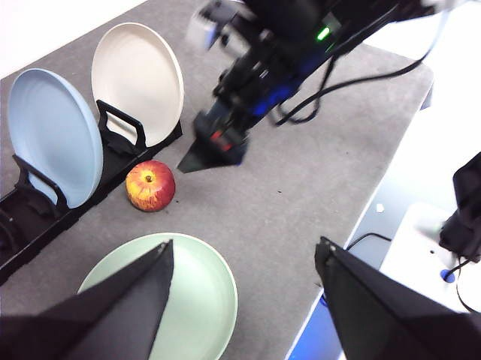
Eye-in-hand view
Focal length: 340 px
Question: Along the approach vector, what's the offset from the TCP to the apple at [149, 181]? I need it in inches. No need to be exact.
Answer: Roughly 14 in

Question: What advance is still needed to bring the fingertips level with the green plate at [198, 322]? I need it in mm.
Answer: Roughly 225 mm

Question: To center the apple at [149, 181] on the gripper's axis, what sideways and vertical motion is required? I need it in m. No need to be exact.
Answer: Left: 0.14 m, down: 0.10 m

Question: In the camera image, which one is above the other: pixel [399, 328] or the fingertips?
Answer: The fingertips

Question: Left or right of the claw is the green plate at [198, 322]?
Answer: Left

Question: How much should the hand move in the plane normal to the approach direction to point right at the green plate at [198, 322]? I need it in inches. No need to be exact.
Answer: Left: 2 in, down: 10 in

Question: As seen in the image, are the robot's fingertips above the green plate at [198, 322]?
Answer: Yes

